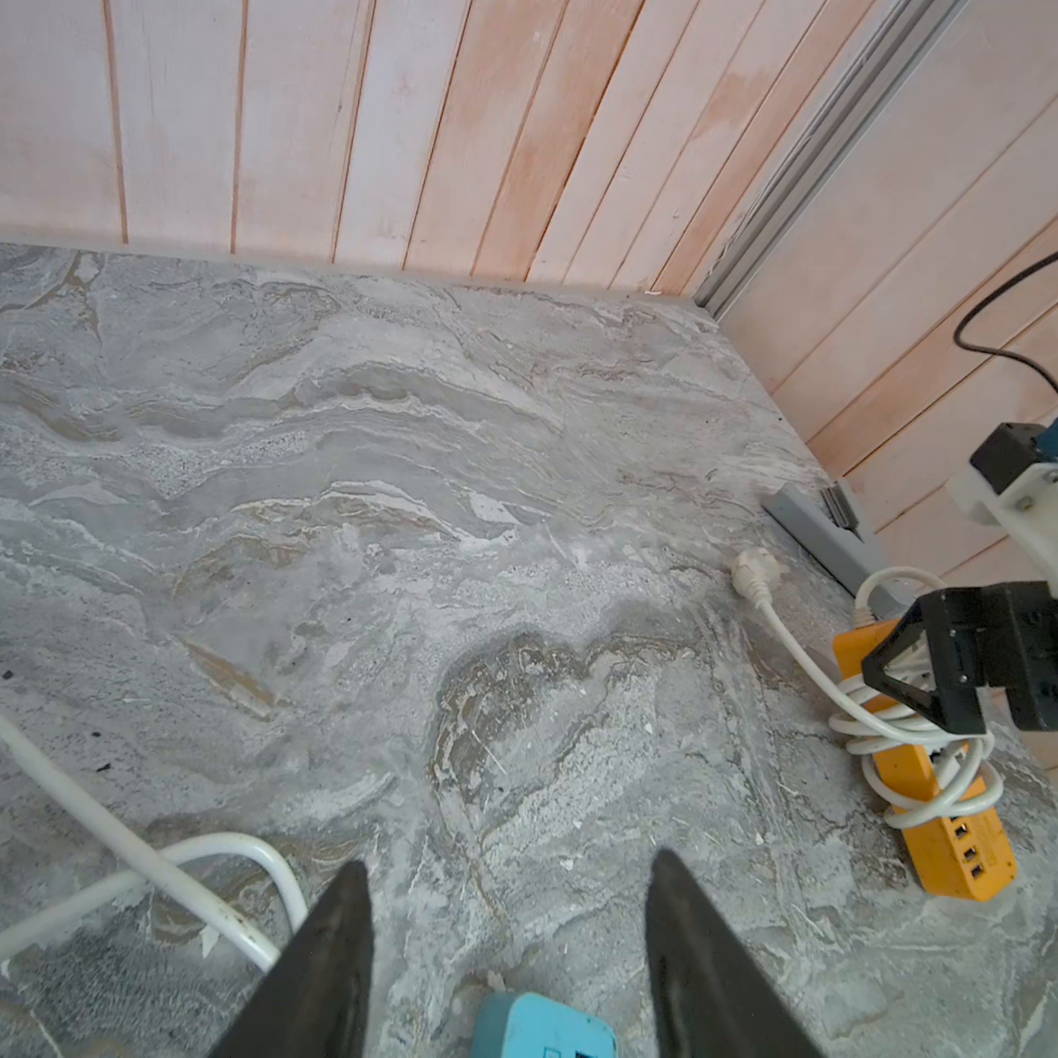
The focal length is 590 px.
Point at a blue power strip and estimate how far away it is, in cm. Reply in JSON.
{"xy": [544, 1025], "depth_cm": 22.3}
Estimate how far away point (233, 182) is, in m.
0.40
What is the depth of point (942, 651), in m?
0.30
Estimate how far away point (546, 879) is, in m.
0.28
